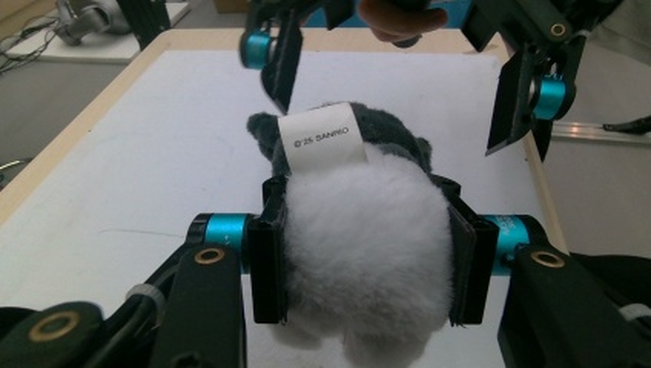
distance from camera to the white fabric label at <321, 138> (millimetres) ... 91
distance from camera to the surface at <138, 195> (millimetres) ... 336
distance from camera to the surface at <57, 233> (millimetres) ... 313
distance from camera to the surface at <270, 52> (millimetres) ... 145
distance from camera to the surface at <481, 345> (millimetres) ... 224
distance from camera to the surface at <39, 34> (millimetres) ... 2088
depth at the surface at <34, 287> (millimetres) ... 280
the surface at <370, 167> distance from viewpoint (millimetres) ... 90
